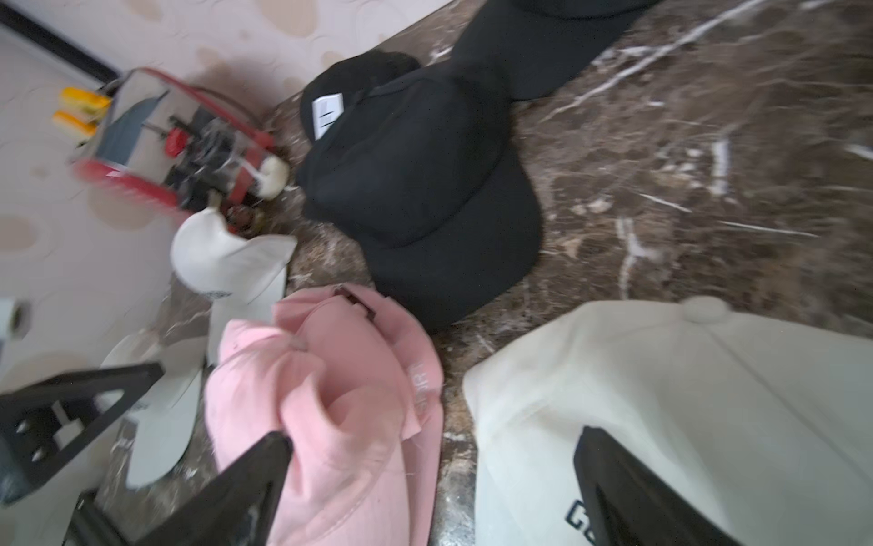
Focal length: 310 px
Measured from the fingertips, the off-white cap @ 225,266 is 36 cm away.
